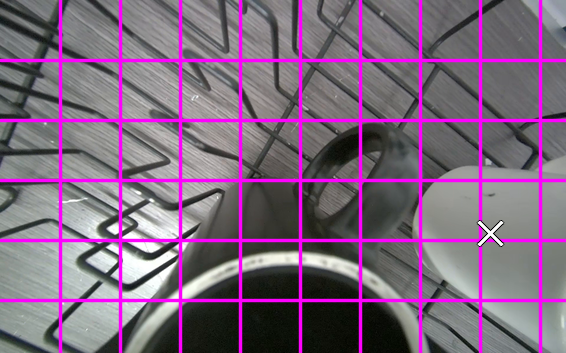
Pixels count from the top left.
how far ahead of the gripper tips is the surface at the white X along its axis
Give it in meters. About 0.020 m.
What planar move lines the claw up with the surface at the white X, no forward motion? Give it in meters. 0.121 m right and 0.015 m up.
